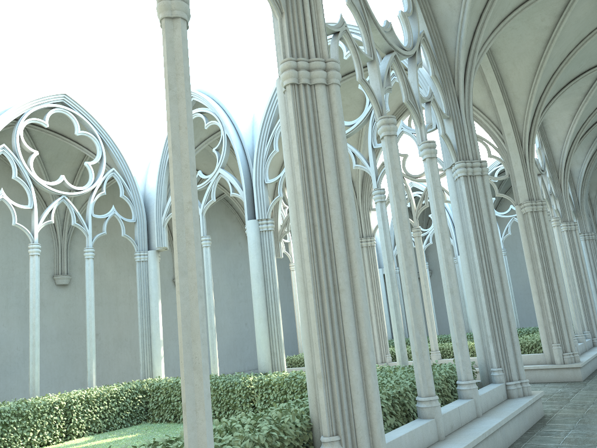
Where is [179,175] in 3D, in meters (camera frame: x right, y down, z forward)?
(-0.76, -0.31, 3.33)

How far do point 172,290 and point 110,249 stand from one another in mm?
2896

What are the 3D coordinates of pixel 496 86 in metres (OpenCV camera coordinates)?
(4.62, -3.22, 12.08)

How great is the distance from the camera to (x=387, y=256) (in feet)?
30.5

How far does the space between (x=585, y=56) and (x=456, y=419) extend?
10674 mm

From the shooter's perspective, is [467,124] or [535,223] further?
[535,223]

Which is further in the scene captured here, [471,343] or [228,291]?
[228,291]

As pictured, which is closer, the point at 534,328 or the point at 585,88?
the point at 585,88

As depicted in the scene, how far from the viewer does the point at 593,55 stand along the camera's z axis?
1292 cm

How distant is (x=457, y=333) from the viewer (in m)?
6.74

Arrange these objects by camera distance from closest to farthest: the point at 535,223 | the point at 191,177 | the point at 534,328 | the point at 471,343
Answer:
1. the point at 191,177
2. the point at 535,223
3. the point at 471,343
4. the point at 534,328

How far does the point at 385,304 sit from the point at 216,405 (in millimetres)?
14096

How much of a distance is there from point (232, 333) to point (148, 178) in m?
9.01

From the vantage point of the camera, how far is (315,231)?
14.6ft

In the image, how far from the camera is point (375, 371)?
426cm

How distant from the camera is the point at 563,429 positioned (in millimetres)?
6950

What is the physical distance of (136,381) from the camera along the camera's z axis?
1183 cm

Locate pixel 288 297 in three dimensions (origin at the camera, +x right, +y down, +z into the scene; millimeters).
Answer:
(-487, 3494, 24687)

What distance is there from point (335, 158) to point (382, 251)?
5.05 meters

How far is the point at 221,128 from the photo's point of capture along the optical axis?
477 inches

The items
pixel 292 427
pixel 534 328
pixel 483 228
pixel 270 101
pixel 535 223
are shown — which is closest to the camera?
pixel 292 427

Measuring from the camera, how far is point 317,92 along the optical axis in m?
4.72

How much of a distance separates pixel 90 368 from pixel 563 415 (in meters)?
9.43
